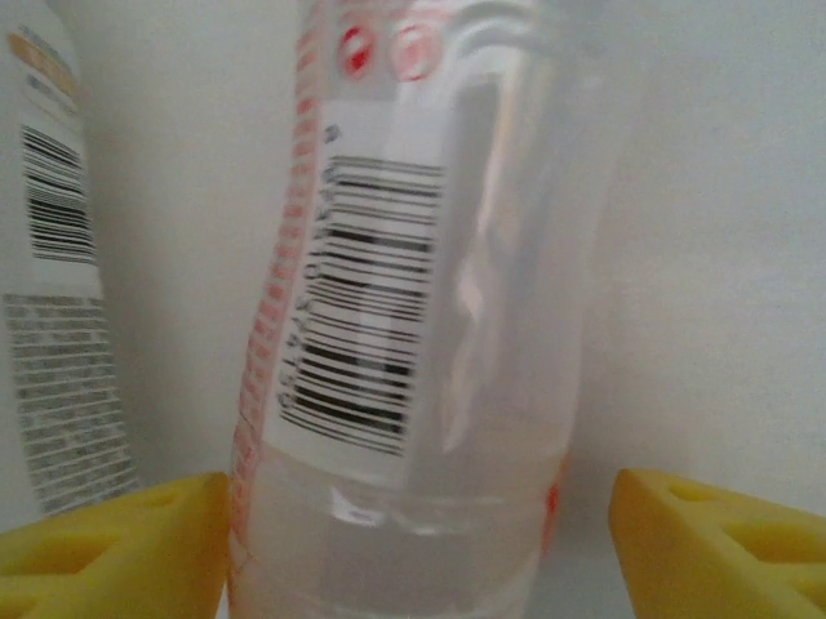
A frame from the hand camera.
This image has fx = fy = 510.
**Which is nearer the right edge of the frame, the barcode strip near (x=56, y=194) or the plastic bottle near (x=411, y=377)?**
The plastic bottle.

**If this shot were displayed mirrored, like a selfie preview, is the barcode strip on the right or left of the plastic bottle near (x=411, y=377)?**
Right.

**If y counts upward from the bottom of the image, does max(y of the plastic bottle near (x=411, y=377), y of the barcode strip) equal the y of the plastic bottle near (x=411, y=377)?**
No.

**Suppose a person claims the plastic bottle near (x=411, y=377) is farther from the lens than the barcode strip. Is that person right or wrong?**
Wrong.

